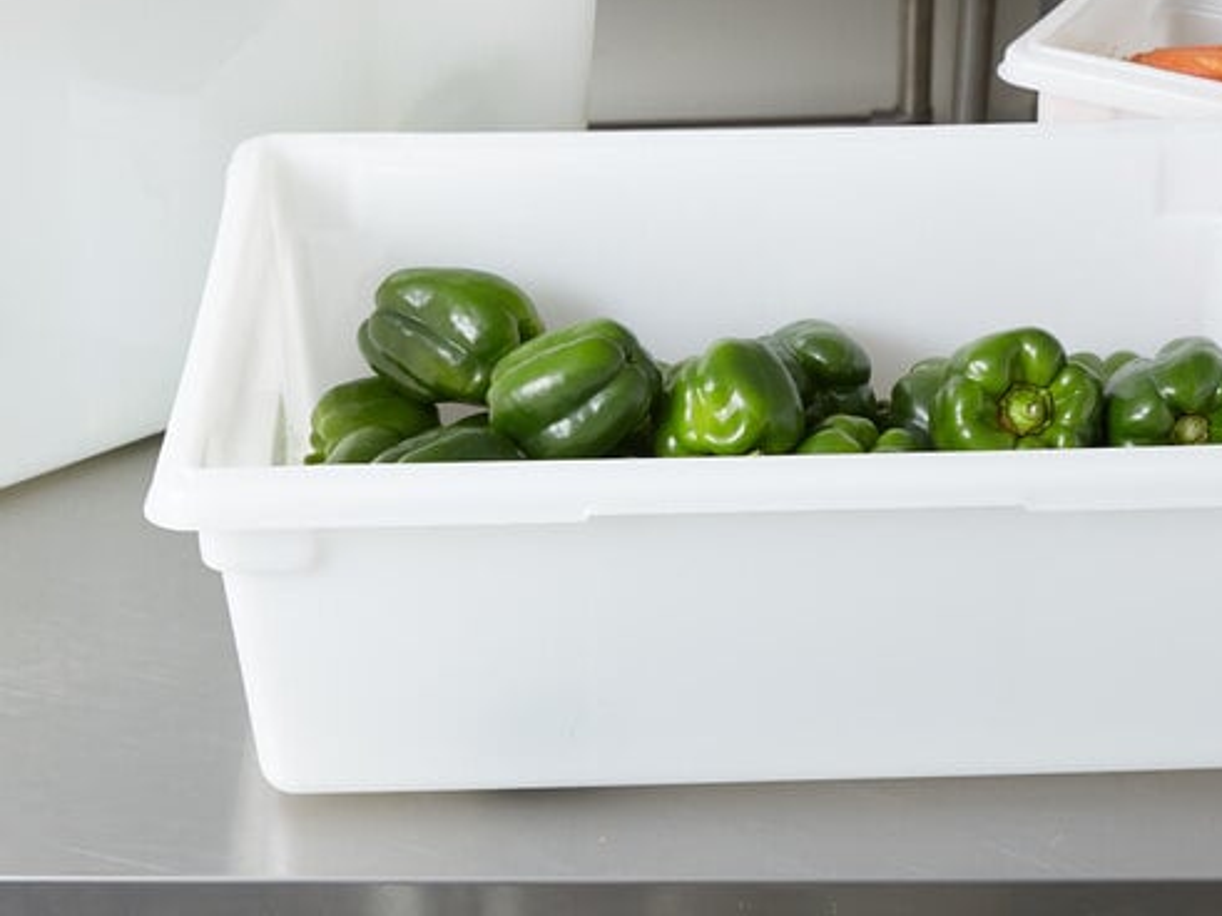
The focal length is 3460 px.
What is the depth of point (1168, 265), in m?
2.053
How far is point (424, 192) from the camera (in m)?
2.019
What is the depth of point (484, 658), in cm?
175.8
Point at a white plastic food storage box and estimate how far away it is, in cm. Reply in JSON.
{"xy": [795, 541], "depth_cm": 173.8}
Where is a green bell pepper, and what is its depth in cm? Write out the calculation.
Position in the image: (444, 332)
Opposite edges: (359, 347), (538, 314)
Size in pixels = sqrt((538 - 359)^2 + (347 - 314)^2) = 182 px
Actual size: about 10.3 cm
Depth = focal length * actual size / size in pixels = 3460 * 10.3 / 182 = 195.8 cm
